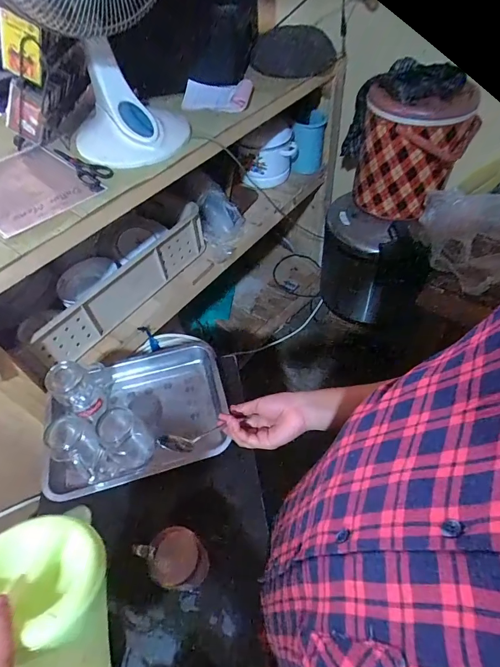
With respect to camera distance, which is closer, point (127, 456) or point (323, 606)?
point (323, 606)

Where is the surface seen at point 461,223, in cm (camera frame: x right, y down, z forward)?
(54.0, -28.1, 94.9)

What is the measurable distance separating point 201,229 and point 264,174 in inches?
15.04

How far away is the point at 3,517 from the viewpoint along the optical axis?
2.711 feet

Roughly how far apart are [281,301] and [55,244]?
118.5 cm

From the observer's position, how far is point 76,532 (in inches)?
13.27

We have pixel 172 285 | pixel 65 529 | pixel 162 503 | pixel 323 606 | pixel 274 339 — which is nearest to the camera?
pixel 323 606

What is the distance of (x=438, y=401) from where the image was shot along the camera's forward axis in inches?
10.83

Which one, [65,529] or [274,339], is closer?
[65,529]

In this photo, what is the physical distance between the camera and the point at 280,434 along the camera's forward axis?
0.496 meters

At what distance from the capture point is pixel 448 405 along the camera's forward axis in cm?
26.4

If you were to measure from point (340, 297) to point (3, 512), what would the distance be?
43.89 inches

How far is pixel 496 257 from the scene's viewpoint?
907 mm

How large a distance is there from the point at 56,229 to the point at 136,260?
286mm

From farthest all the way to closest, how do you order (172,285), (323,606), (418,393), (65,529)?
(172,285)
(65,529)
(418,393)
(323,606)

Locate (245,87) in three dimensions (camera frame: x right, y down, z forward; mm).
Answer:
(-11, -669, 1006)

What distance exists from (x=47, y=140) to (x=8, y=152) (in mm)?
95

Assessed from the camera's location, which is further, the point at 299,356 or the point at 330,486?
the point at 299,356

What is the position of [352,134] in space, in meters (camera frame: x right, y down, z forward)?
(0.345, -0.675, 1.254)

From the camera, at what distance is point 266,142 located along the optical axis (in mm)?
1209

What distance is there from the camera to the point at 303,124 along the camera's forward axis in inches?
52.66

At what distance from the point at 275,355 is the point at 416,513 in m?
1.534

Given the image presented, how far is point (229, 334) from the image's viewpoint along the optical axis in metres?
1.664
